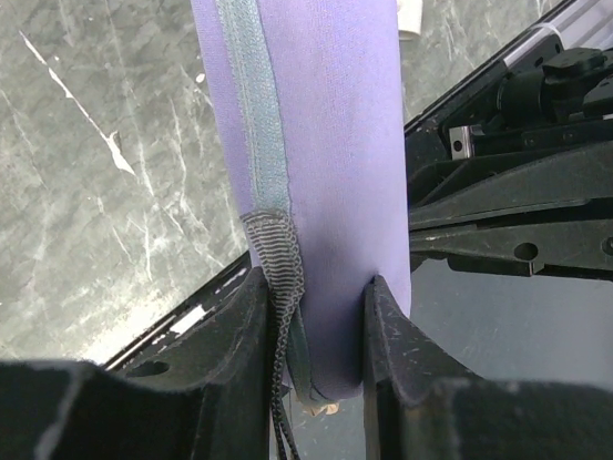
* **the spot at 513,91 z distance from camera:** 0.454 metres
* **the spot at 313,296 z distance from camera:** 0.124 metres
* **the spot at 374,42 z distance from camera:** 0.121 metres
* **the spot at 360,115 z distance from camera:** 0.121 metres
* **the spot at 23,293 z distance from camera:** 0.350 metres
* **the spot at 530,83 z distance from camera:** 0.429 metres
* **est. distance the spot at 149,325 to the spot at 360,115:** 0.316 metres
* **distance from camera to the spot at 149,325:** 0.386 metres
